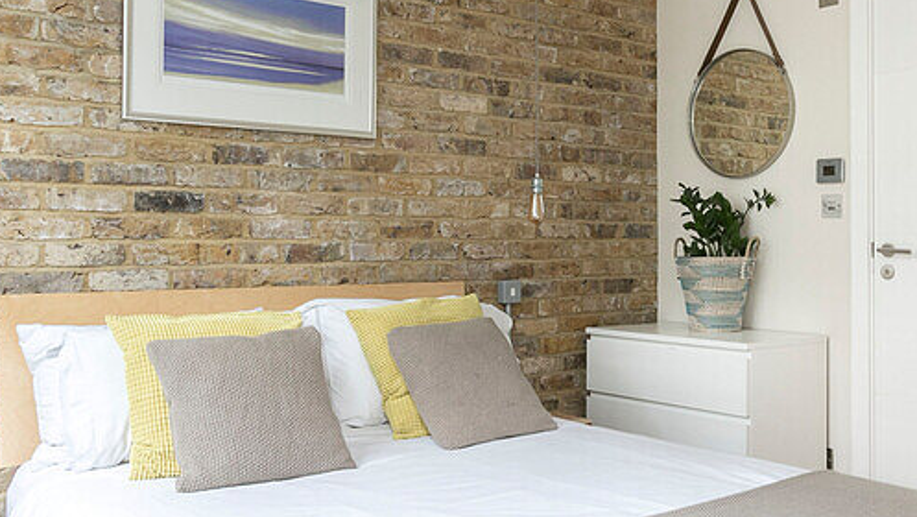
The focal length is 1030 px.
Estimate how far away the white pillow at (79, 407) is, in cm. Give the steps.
Edge pixels: (74, 325), (74, 471)
Physical span ≈ 37.5 cm
Apparent span = 471 - 325 = 146 px
Depth = focal length × physical span / apparent span = 1030 × 37.5 / 146 = 264.6 cm
